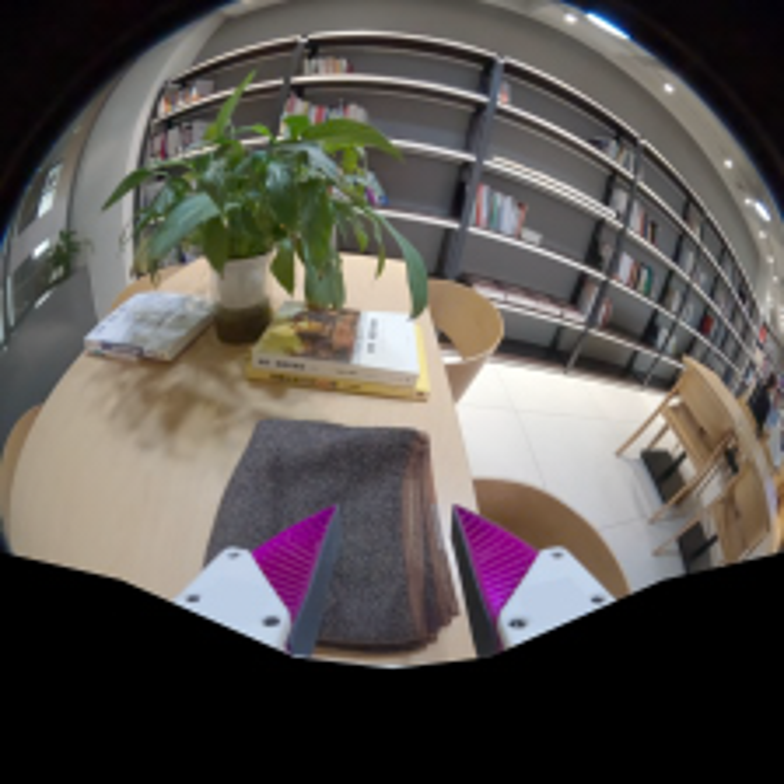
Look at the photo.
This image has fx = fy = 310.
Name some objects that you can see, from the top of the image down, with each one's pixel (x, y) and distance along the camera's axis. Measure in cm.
- white book: [530, 236], 159.1 cm
- white book: [624, 267], 161.9 cm
- white book: [589, 288], 181.4 cm
- white book: [488, 288], 175.5 cm
- white book: [516, 295], 178.5 cm
- wooden chair: [460, 313], 83.9 cm
- white book: [159, 323], 37.7 cm
- white book: [341, 341], 39.0 cm
- yellow book: [421, 390], 38.4 cm
- wooden chair: [540, 519], 32.4 cm
- dark gray folded cloth: [390, 586], 17.7 cm

